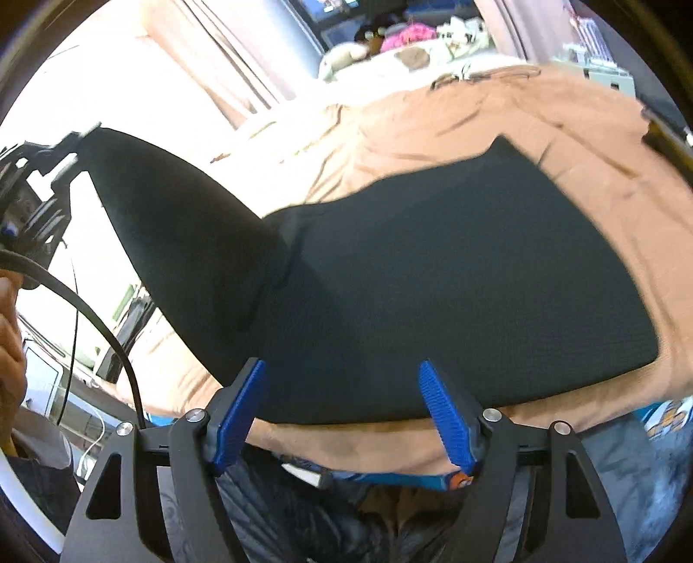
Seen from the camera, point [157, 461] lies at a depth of 61 millimeters.
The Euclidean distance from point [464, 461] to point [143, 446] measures 97 millimeters.
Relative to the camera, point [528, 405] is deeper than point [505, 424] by 63 millimeters.
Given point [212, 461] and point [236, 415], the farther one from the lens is point [236, 415].
